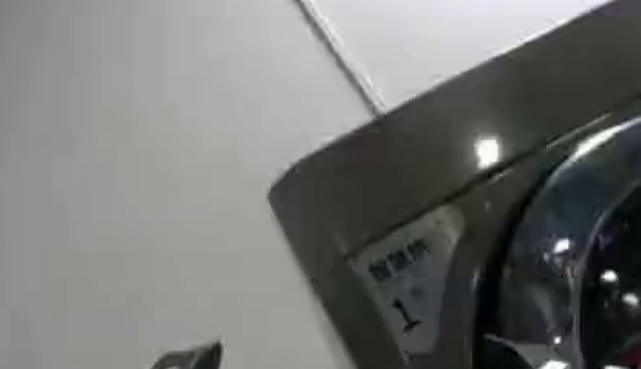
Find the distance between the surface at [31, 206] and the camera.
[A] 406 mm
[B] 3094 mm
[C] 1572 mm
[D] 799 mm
C

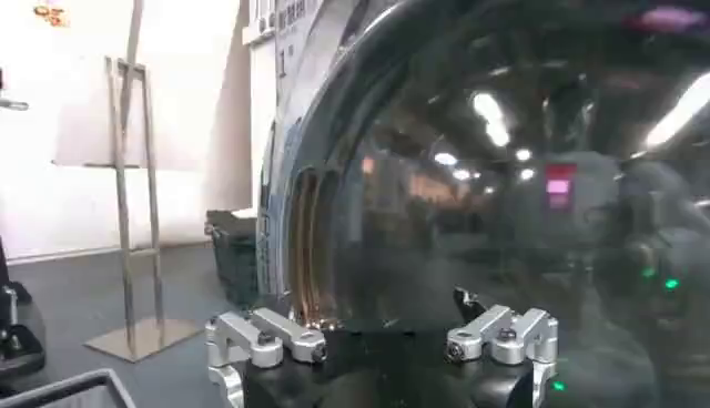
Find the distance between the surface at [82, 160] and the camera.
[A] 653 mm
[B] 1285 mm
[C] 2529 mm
B

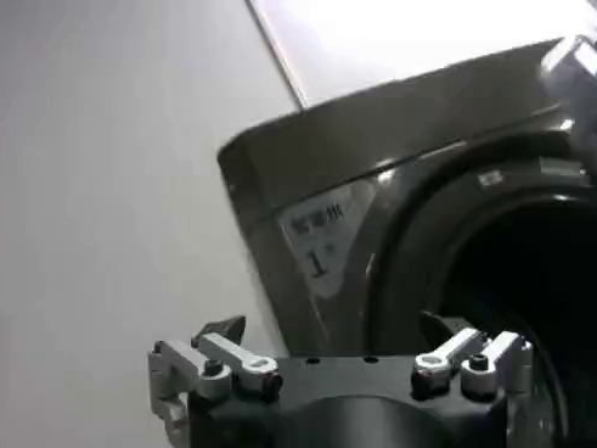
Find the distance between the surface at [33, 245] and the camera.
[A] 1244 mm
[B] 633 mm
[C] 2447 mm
A

